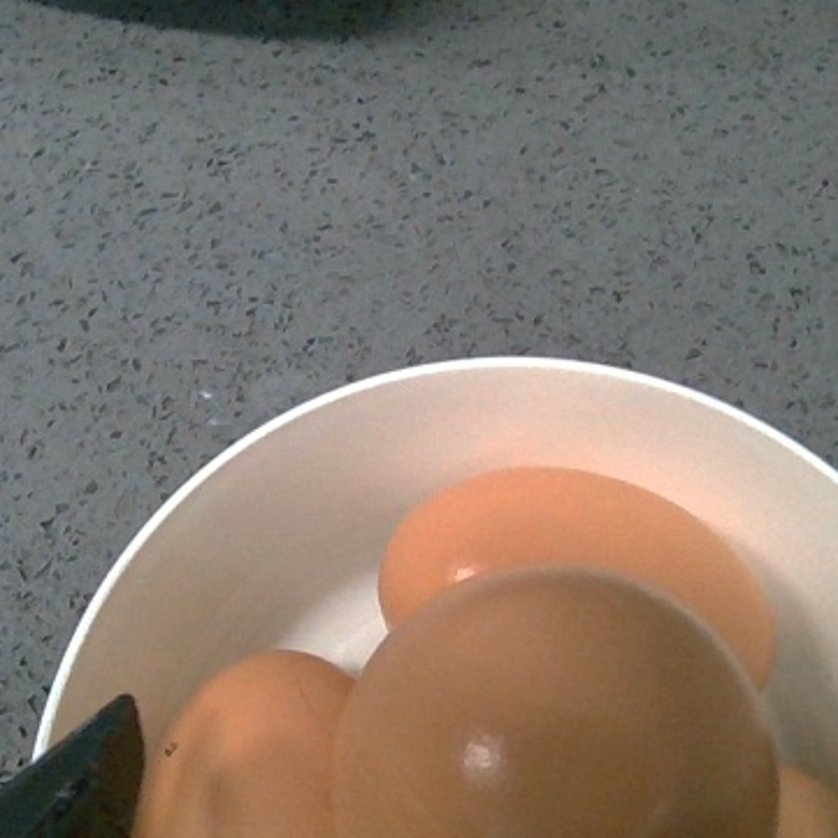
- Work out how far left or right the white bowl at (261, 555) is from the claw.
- left 1.2 inches
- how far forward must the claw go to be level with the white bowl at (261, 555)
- about 1.5 inches
